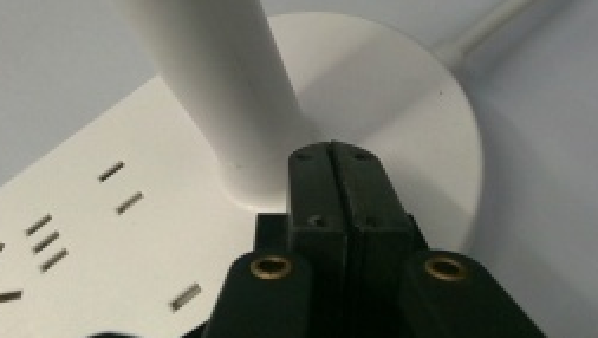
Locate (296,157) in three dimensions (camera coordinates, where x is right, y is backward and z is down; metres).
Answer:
(-0.001, -0.095, -0.002)

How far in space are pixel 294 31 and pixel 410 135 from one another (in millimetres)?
50

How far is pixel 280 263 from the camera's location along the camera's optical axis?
7.1 cm

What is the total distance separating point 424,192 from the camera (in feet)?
0.394

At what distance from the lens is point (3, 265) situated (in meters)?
0.136

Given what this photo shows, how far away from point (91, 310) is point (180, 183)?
3.8 cm

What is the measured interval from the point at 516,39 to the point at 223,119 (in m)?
0.115

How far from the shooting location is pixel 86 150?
14.8 centimetres

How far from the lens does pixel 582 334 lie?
0.420ft

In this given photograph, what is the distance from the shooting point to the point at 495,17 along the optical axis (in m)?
0.165

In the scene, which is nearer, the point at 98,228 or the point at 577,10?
the point at 98,228

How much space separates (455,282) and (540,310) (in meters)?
0.079

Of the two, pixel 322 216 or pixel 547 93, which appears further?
pixel 547 93

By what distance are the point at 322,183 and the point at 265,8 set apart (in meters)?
0.137

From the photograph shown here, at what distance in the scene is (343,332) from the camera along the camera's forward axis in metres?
0.078

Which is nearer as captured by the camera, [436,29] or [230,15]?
[230,15]

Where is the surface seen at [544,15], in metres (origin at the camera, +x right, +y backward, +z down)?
(0.082, -0.172, -0.051)

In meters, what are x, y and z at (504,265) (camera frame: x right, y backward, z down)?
(0.054, -0.139, 0.025)

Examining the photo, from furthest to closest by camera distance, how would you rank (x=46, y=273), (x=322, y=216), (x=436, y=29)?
(x=436, y=29)
(x=46, y=273)
(x=322, y=216)

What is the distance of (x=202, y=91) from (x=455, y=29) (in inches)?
4.55

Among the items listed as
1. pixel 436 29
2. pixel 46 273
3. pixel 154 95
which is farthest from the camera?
pixel 436 29

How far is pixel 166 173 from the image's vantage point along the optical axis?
0.138 m

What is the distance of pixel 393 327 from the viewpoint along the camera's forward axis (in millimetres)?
76
